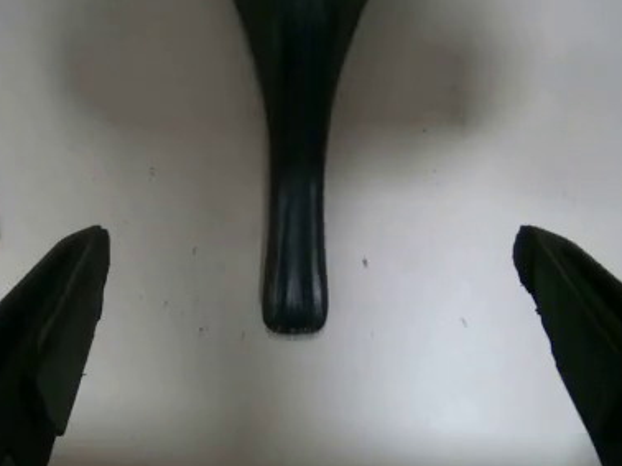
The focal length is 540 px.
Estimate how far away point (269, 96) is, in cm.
16.0
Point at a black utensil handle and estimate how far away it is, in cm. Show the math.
Position in the image: (295, 272)
Edge pixels: (271, 154), (323, 155)
Span in the image = sqrt((323 - 271)^2 + (155 - 154)^2) = 52 px
Real span: about 1.6 cm
Distance = focal length * real span / span in the image = 540 * 1.6 / 52 = 16.6 cm
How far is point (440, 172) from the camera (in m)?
0.173
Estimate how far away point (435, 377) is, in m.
0.203
